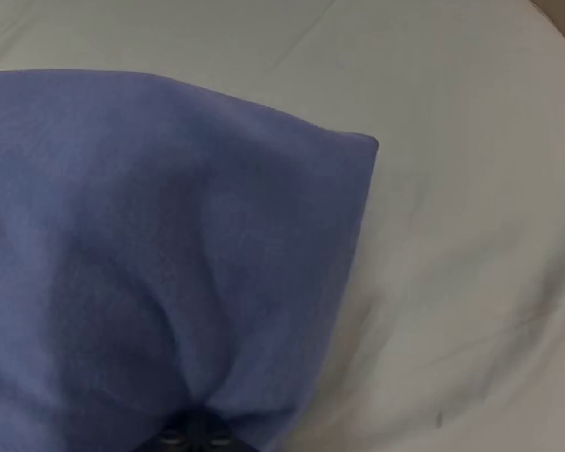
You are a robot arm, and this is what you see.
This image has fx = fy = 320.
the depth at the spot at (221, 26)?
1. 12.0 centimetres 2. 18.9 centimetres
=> 2.
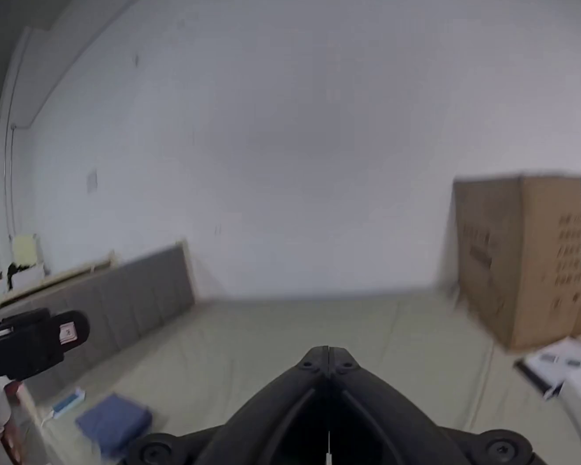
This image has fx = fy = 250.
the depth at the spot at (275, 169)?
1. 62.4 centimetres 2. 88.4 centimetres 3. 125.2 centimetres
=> 3.
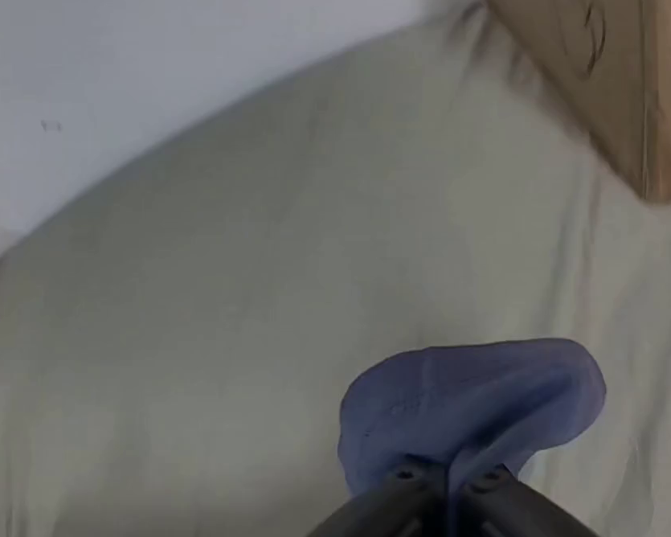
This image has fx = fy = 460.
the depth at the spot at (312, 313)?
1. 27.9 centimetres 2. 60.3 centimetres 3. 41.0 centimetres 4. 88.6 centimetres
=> 3.
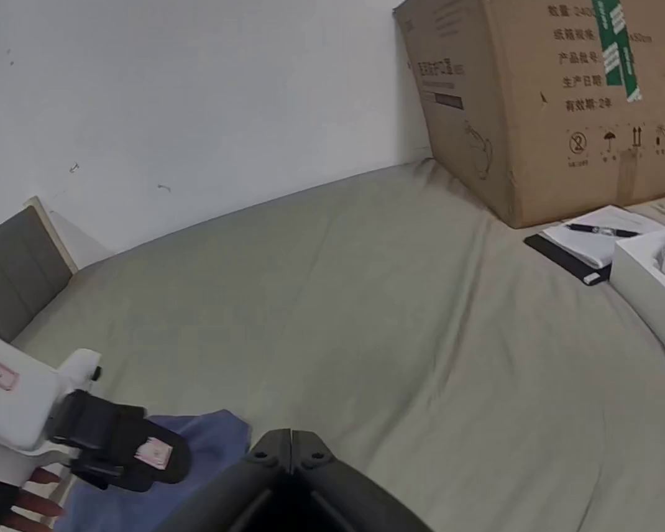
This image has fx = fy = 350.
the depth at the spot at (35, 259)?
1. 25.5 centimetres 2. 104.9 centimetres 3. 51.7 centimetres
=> 2.
